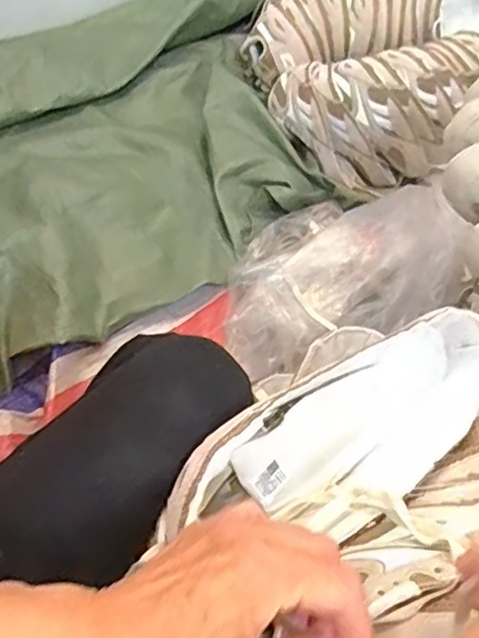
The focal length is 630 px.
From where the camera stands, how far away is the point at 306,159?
1.056 meters

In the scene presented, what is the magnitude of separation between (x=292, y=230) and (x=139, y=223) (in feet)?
0.779

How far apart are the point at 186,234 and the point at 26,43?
0.458m

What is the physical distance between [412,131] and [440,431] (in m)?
0.704

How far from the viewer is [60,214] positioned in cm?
94.0

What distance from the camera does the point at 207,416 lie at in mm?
401

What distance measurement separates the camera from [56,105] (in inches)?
42.63

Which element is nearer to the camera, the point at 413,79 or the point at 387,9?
the point at 413,79

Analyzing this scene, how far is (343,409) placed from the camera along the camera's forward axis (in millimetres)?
453

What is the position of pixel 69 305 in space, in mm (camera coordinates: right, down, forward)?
(-231, -19, 855)

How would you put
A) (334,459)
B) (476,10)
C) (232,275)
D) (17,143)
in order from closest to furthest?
(334,459) < (232,275) < (17,143) < (476,10)

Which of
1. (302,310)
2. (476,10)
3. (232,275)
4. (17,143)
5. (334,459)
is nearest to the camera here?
(334,459)

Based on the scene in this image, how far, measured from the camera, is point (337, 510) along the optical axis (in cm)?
41.6

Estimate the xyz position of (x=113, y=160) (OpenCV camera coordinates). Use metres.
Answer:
(-0.208, -0.262, 1.044)

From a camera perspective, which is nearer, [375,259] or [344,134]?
[375,259]

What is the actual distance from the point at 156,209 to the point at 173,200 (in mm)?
34

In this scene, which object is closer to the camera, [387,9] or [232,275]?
[232,275]

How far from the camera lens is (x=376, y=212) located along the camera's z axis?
2.977 ft

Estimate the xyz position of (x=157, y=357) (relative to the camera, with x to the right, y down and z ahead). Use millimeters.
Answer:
(-56, 27, 435)

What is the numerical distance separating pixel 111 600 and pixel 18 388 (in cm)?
64.3

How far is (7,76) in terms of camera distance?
3.421 feet

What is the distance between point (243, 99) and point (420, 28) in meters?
0.346

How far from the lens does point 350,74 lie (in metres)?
1.021
